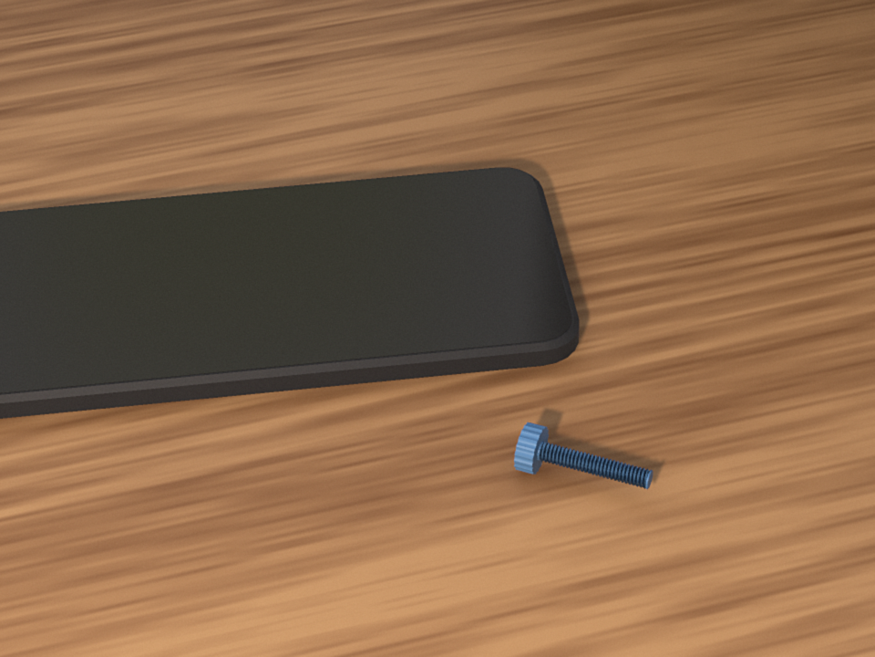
Operator: How far do you reckon the bolt at pixel column 541, row 451 is from pixel column 574, row 5? No need to be exact.
Robot: 0.21 m.
Operator: please estimate depth for the bolt at pixel column 541, row 451
No need to be exact.
Robot: 0.55 m.
Operator: is pixel column 694, row 134 behind pixel column 320, row 624 depth-wise
Robot: Yep.
